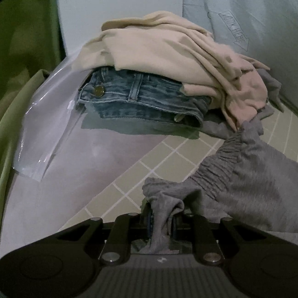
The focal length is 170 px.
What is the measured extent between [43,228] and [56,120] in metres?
0.166

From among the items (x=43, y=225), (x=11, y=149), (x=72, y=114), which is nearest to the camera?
(x=43, y=225)

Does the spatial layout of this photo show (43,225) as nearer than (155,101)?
Yes

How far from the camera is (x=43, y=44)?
259 mm

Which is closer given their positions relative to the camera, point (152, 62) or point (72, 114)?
point (152, 62)

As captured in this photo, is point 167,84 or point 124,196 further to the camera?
point 167,84

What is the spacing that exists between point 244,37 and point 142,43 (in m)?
0.347

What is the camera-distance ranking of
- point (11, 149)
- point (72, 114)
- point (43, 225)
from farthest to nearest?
1. point (72, 114)
2. point (11, 149)
3. point (43, 225)

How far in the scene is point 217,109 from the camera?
0.837 ft

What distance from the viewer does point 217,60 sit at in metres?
0.194

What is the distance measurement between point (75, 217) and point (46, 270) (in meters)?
0.141

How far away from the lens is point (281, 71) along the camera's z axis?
307 millimetres

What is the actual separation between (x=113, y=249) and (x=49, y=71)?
0.371 m

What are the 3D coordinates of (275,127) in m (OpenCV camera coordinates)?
(0.261, -0.053, 0.282)

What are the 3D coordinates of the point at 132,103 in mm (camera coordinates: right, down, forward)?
(-22, -61, 222)

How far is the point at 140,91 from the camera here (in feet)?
0.718

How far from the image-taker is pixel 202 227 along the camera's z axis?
0.257 ft

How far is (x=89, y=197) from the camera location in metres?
0.186

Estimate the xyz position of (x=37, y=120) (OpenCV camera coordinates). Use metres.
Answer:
(-0.180, -0.051, 0.232)

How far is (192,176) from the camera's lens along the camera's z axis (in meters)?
0.198

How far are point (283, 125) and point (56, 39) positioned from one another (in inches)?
20.75

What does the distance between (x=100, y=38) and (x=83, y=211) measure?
237 mm

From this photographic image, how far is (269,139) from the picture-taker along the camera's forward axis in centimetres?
25.6
